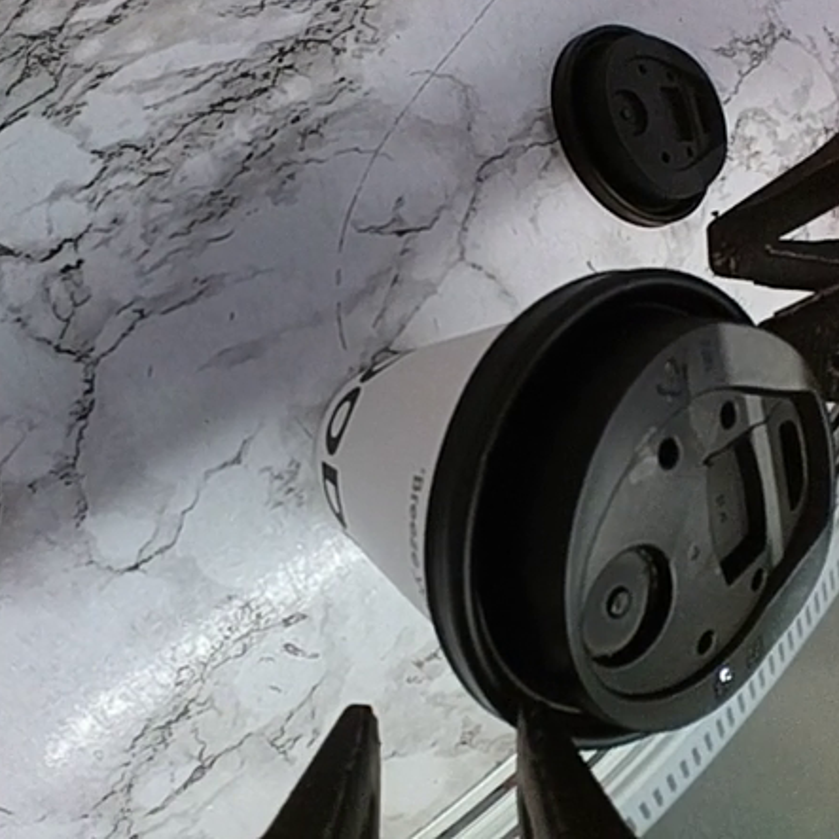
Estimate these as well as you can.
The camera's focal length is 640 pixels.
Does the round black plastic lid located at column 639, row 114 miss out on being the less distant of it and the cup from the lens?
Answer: Yes
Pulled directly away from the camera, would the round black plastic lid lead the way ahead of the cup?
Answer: Yes
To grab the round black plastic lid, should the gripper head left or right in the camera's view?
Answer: Right
